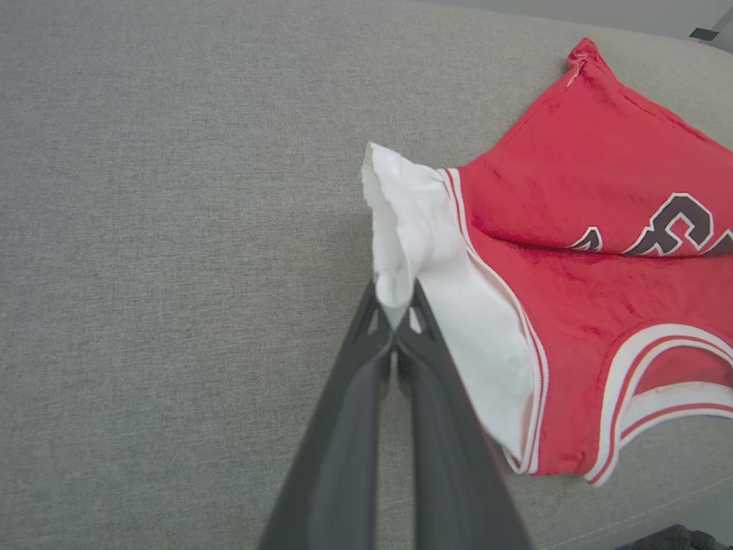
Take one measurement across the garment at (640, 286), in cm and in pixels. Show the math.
Real size ~ 27.0 cm
Opposite edges: (545, 91), (703, 414)
Size in the image = sqrt((703 - 545)**2 + (414 - 91)**2) = 360 px
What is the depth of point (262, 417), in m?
0.187
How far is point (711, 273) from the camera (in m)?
0.276
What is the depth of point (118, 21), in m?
0.285
